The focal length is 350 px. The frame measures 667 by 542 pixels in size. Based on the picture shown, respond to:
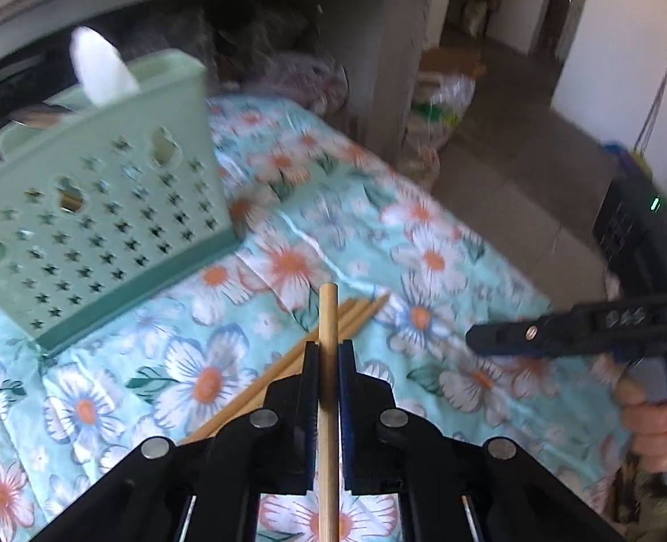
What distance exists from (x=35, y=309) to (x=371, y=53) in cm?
62.4

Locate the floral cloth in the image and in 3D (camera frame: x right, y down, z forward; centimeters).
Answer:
(271,258), at (-4.4, -0.9, 24.3)

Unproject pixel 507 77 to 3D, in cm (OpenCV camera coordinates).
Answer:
(147.4, -162.2, 234.4)

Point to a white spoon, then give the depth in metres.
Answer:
[98,65], 0.123 metres

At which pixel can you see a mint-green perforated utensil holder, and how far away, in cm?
(101, 229), 17.0 cm

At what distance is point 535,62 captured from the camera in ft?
10.38

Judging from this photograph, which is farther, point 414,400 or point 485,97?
point 485,97

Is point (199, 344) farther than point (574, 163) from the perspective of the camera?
No

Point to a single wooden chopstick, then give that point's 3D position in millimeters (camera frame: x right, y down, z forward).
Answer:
(328, 451), at (-2, 58, 102)

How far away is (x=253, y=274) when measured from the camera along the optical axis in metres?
0.23

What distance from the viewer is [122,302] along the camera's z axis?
20.9cm

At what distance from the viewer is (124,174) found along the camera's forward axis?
0.16m

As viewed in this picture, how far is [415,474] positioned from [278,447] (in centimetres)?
3.1

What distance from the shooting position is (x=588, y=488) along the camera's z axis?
0.15m

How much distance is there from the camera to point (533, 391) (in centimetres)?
20.8

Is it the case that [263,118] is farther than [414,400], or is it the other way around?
[263,118]

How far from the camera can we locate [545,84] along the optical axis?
2501mm

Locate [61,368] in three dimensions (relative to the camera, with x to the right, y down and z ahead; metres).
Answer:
(-0.184, 0.067, 0.176)

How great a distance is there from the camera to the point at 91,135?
13.1 cm

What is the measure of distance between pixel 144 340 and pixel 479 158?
1454 mm

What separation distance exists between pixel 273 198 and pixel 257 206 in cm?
1.6
